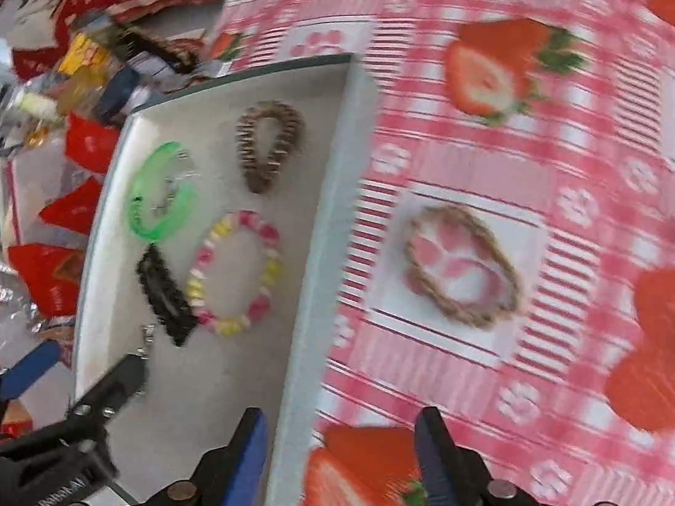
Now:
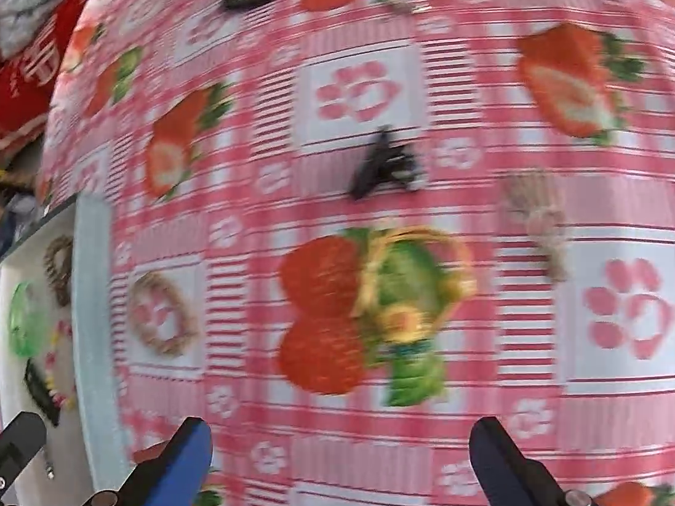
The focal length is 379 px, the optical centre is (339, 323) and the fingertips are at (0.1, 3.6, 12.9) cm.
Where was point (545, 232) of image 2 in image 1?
out of view
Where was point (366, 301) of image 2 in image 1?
out of view
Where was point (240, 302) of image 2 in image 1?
[583, 298]
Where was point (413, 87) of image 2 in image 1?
out of view
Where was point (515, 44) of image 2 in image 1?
out of view
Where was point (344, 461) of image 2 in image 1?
[625, 499]
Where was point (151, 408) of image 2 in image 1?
[391, 378]
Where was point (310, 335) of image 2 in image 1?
[647, 364]
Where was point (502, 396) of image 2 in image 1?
out of view
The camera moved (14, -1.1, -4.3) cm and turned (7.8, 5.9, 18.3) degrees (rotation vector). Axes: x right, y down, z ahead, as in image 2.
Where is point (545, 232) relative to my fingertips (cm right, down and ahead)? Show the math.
Match in image 1: out of view, so can't triangulate
Depth by eye ≈ 14.6 cm
Right of the camera ≈ 9.1 cm
Down from the camera ≈ -4.0 cm
Offset = (right, down, depth) − fingertips = (9.1, -4.0, 14.6) − (0.1, 3.6, 12.9) = (9.0, -7.6, 1.7) cm
Is that point where the fingertips would close? no
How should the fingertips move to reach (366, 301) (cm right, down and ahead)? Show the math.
Match in image 1: out of view, so can't triangulate
Depth by eye ≈ 16.6 cm
Right of the camera = (x − centre x) × depth ÷ focal length = (366 − 339) × 16.6 ÷ 379 = 1.2 cm
Down from the camera = (y − centre y) × depth ÷ focal length = (301 − 323) × 16.6 ÷ 379 = -1.0 cm
Offset = (right, down, depth) − fingertips = (1.2, -1.0, 16.6) − (0.1, 3.6, 12.9) = (1.1, -4.6, 3.7) cm
Is that point where the fingertips would close? no
